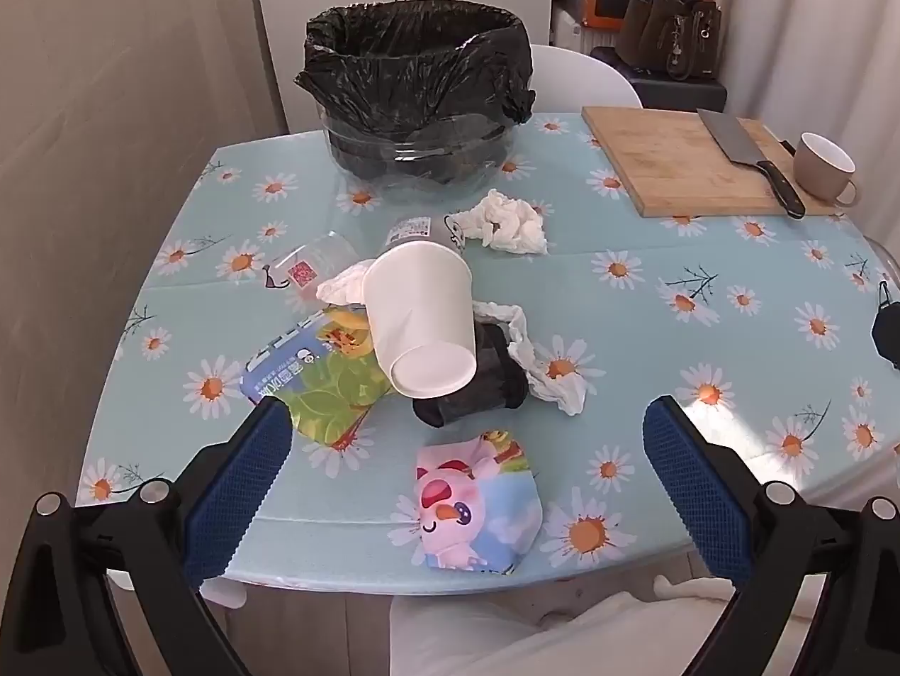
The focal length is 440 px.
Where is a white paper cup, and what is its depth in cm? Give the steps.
Pixel: (417, 288)
Edge pixels: (414, 241), (424, 398)
Size in pixels = sqrt((424 - 414)**2 + (398 - 241)**2) = 157 px
True size ~ 10.7 cm
Distance = focal length * true size / size in pixels = 440 * 10.7 / 157 = 30.0 cm
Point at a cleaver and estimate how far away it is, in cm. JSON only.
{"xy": [728, 131], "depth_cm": 58.9}
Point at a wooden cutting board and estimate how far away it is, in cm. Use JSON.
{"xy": [672, 169], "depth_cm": 51.5}
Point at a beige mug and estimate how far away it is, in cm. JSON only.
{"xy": [822, 167], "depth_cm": 44.2}
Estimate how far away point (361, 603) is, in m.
0.762
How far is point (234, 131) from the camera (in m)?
1.080
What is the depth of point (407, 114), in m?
0.381
